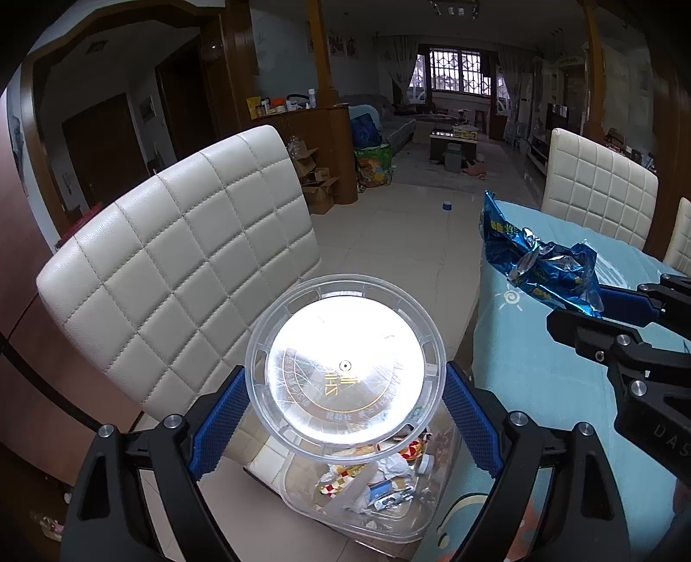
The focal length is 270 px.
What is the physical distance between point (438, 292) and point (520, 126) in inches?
189.98

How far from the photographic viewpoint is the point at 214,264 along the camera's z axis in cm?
30.7

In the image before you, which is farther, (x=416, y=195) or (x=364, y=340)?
(x=416, y=195)

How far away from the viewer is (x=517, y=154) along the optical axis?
11.427 feet

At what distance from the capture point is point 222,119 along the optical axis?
1889mm

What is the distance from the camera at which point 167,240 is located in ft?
0.81

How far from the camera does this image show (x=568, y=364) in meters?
0.21

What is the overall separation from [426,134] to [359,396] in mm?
4741

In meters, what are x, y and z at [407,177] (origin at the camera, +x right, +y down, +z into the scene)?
(0.660, -1.251, 2.614)

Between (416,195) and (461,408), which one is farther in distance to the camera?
(416,195)

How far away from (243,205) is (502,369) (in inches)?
14.58

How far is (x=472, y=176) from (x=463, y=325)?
7.385 feet

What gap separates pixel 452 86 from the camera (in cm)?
394.5

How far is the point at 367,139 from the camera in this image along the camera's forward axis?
2.29m

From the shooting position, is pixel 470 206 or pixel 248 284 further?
pixel 470 206

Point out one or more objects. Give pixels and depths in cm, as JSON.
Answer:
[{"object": "cream quilted chair", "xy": [182, 268], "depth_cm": 26.7}, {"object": "tiled floor", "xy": [389, 234], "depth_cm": 182.9}]

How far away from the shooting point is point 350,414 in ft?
0.35

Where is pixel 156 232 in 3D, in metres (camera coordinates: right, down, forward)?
(-0.208, -0.067, 0.232)
